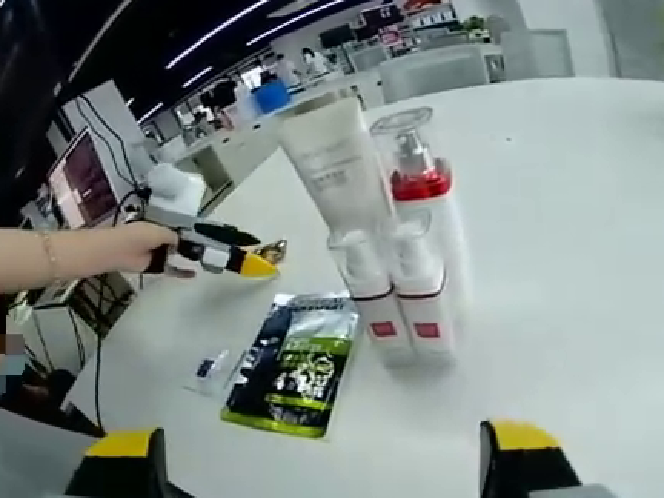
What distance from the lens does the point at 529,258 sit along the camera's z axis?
266 mm

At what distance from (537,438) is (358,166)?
0.567 feet

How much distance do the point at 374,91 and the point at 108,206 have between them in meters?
2.008

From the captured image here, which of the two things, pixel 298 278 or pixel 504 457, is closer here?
pixel 504 457

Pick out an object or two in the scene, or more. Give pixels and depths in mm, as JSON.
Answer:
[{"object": "green pouch", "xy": [288, 363], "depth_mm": 278}, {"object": "bottles", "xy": [418, 286], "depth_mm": 174}]

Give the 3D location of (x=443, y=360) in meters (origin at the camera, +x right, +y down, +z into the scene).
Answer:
(0.080, 0.077, 0.210)

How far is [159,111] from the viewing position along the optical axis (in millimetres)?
4568

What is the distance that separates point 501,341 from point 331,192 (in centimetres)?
16.6

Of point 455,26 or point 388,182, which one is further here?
point 455,26

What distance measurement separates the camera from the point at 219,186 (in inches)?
146.14

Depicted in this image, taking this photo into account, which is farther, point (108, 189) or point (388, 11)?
point (388, 11)

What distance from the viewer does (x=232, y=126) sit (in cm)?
287.0

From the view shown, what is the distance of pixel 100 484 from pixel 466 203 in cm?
41.8

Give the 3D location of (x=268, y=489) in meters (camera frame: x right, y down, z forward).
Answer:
(-0.046, 0.174, 0.184)

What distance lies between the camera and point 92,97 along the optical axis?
3.176m

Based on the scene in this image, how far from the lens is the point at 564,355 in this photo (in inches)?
7.02

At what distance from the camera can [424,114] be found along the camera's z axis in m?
0.176

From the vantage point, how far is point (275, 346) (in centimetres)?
30.4
